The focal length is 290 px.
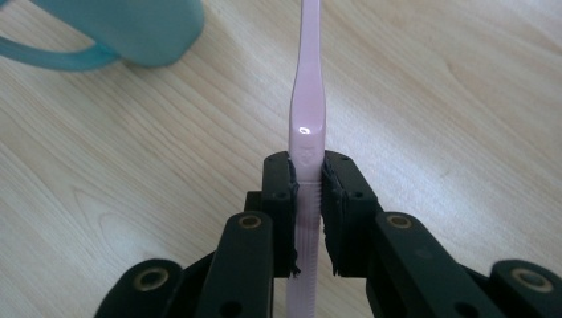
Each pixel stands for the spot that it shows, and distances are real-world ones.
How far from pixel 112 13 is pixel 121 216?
13.0cm

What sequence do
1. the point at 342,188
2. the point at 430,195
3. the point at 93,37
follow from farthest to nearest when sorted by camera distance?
1. the point at 430,195
2. the point at 93,37
3. the point at 342,188

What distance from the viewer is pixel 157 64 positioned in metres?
0.207

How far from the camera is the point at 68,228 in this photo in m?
0.203

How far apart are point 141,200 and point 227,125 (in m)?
0.081

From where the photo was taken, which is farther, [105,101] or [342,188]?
[105,101]

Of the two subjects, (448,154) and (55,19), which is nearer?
(448,154)

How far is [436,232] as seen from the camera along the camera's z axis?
0.608 ft

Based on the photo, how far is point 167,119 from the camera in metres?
0.208

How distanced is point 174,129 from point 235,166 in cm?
5.3

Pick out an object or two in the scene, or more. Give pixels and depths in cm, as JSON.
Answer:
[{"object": "teal mug", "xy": [134, 29], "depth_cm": 16.2}, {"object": "pink toothbrush", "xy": [308, 111], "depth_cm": 9.6}]

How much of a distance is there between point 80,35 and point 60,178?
111mm

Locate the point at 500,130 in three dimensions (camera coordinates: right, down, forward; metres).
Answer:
(0.146, -0.019, 0.190)

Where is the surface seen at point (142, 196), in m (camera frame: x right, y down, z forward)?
(-0.097, 0.027, 0.202)

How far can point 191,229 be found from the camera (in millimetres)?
197

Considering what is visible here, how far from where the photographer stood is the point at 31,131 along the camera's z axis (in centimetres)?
21.5

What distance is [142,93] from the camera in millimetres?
212

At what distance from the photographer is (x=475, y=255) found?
18.2 cm
